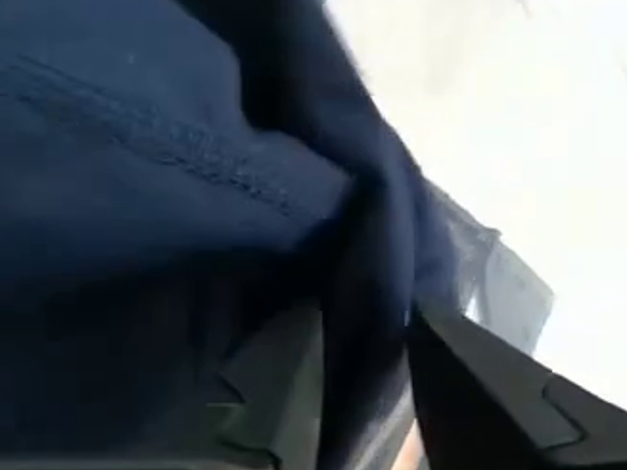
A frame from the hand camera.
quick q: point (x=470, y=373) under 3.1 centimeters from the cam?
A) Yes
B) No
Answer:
B
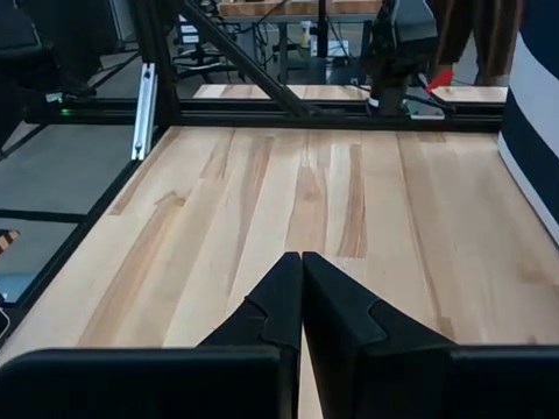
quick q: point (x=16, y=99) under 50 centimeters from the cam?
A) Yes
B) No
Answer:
B
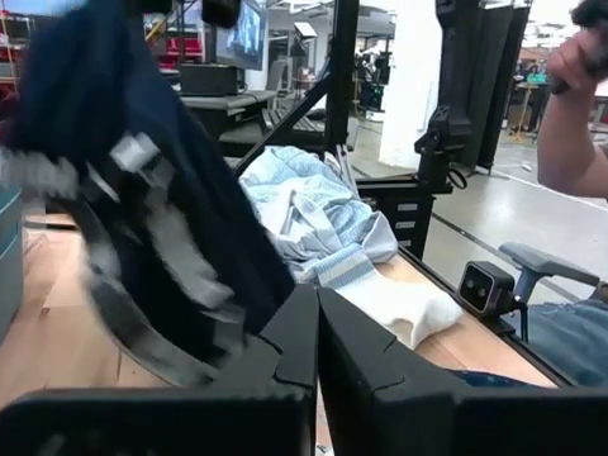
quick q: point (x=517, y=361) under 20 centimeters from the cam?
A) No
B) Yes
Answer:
A
